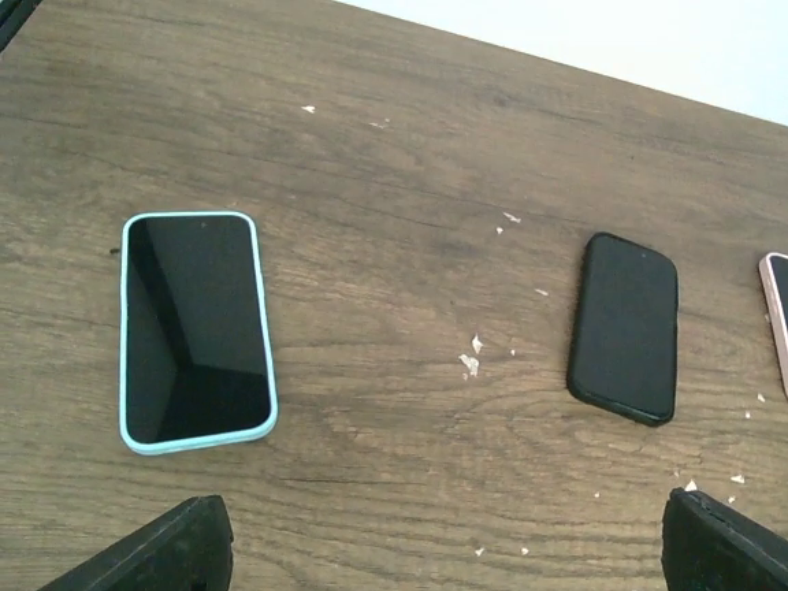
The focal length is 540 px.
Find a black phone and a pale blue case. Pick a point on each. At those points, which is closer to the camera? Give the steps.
Black phone: pixel (624, 335), depth ≈ 37.9 cm
Pale blue case: pixel (238, 435), depth ≈ 27.8 cm
Depths: 27.8 < 37.9
Answer: pale blue case
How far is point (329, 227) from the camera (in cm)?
37.4
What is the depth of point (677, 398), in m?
0.378
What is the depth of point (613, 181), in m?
0.482
